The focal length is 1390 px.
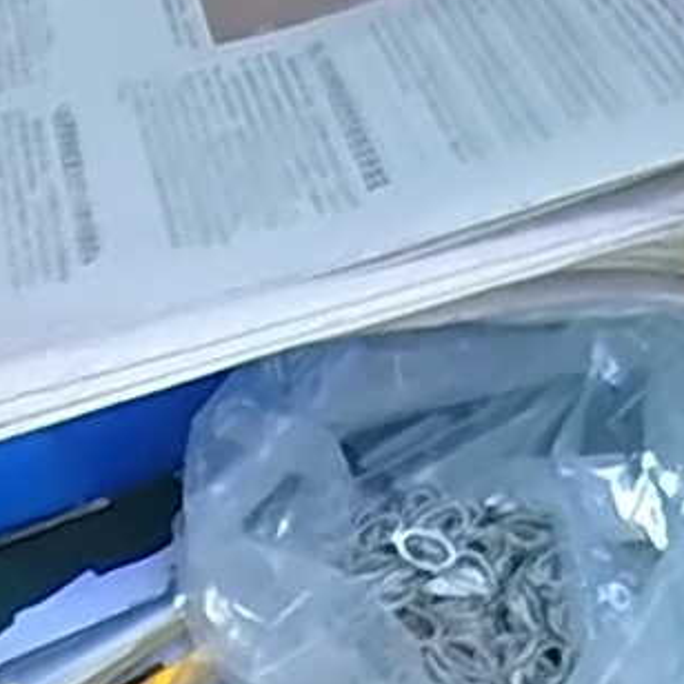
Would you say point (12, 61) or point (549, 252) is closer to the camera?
point (549, 252)

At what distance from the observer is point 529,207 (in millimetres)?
346

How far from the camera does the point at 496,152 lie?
0.360 meters

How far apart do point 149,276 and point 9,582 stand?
12.3cm

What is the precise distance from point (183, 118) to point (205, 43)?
3.5 cm

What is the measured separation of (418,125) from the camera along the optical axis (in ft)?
1.221

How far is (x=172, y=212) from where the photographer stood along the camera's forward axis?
0.362 m

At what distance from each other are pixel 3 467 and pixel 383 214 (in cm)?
16.0

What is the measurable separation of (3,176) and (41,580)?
122 mm

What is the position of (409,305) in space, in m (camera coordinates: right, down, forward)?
(0.016, -0.009, 0.342)

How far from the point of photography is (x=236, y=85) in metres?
0.397

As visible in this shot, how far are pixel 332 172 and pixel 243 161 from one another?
26mm

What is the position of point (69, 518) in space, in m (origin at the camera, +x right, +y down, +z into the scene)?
(-0.085, 0.055, 0.428)

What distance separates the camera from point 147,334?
1.092 ft

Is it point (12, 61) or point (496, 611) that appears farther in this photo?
point (12, 61)

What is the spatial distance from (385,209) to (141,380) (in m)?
0.075

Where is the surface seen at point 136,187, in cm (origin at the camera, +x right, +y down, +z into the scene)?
(-5.5, -4.1, 37.1)

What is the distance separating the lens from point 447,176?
1.177 ft

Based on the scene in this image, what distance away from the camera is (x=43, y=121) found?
0.395m

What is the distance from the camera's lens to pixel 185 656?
383mm
